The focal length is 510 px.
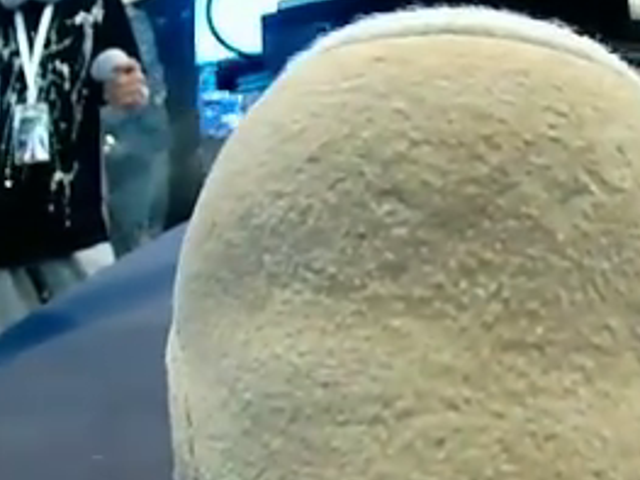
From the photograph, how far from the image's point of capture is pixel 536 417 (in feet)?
0.161

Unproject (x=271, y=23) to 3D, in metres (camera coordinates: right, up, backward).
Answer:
(-0.014, 0.051, -0.114)

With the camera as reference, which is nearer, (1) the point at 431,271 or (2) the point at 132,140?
(1) the point at 431,271

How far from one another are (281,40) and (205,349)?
7.8cm

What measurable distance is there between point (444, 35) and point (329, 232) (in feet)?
0.091

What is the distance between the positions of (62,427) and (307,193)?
233 mm

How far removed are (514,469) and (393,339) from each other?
0.064 ft

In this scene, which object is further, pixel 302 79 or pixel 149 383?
pixel 149 383

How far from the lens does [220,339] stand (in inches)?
2.56

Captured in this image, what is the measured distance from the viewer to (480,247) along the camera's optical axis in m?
0.054

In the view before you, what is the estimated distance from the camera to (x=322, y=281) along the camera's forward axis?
0.193 ft

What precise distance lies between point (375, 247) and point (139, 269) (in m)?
0.521

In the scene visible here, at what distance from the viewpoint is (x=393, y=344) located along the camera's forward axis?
55mm

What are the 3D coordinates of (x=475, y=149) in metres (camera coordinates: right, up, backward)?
(0.017, 0.010, -0.054)

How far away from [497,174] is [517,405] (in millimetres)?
26

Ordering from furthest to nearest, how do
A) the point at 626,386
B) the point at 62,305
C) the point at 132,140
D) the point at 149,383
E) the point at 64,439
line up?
1. the point at 132,140
2. the point at 62,305
3. the point at 149,383
4. the point at 64,439
5. the point at 626,386

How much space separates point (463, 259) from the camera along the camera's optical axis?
5.4 centimetres

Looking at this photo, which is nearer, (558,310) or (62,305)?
(558,310)

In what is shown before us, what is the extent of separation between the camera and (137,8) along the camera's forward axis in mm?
2311

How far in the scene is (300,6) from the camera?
0.111 metres

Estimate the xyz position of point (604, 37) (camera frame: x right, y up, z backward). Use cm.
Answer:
(6.6, 5.3, -10.6)

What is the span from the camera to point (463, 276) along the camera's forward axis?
5.4 cm

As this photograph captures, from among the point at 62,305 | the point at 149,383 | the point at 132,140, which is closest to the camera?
the point at 149,383
